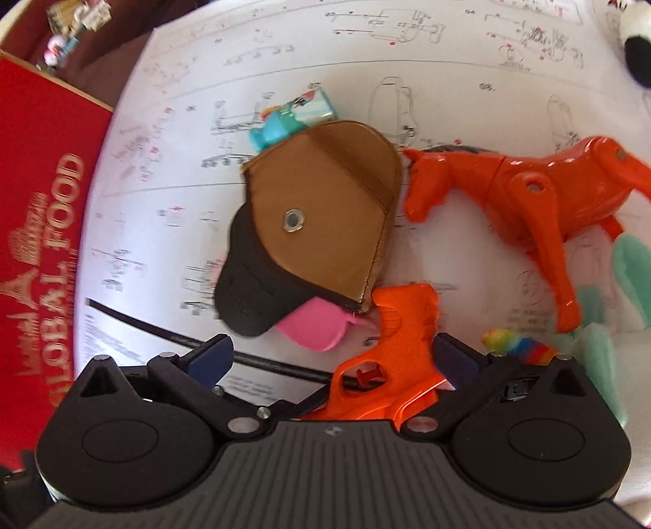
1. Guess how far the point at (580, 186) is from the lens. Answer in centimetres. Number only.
11.3
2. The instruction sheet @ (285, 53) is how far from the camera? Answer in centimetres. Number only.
22.9
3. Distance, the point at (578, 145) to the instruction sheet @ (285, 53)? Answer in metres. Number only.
0.247
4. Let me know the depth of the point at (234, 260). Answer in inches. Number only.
7.6
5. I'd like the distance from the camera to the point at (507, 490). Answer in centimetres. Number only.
3.4
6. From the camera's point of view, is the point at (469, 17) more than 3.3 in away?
Yes.
